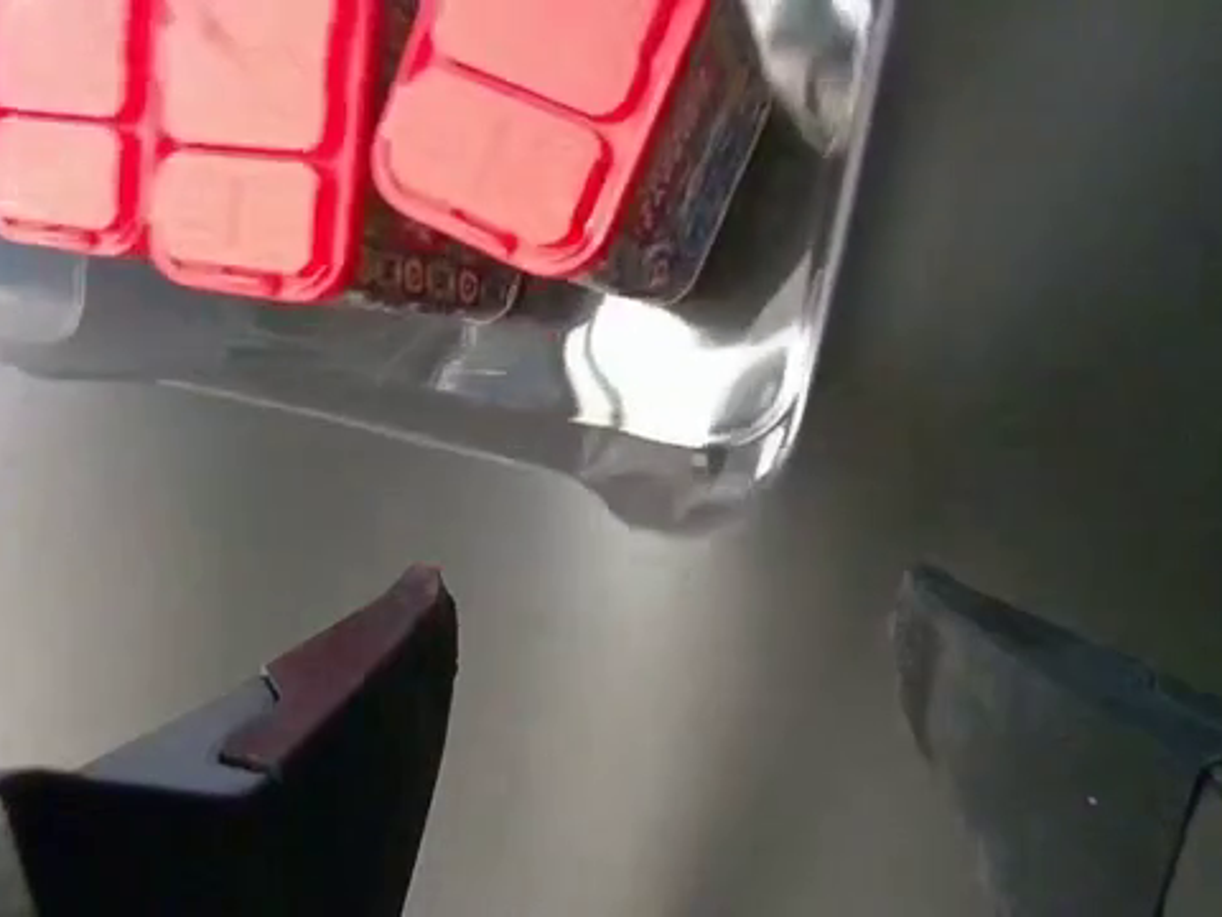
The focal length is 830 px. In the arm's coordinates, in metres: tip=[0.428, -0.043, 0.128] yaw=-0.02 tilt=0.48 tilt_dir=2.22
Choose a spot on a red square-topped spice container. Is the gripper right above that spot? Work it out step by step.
Red square-topped spice container: at (574, 110)
Going straight down, the gripper lands at: (769, 547)
Gap right in the picture ≈ -0.017 m
Gap up in the picture ≈ 0.075 m
Picture right, in the arm's axes = (cos(yaw), sin(yaw)) = (cos(-0.02), sin(-0.02)) = (1.000, -0.020)
Picture up, in the arm's axes = (-sin(yaw), cos(yaw)) = (0.020, 1.000)
Move = gap right * picture right + gap up * picture up = -0.017 * (1.000, -0.020) + 0.075 * (0.020, 1.000) = (-0.016, 0.075) m
New position = tip + move = (0.428, -0.043) + (-0.016, 0.075) = (0.412, 0.032) m
Length of the move = sqrt((-0.016)^2 + 0.075^2) = 0.077 m
Lined up (within 0.02 m)? 0.077 >= 0.02, so no
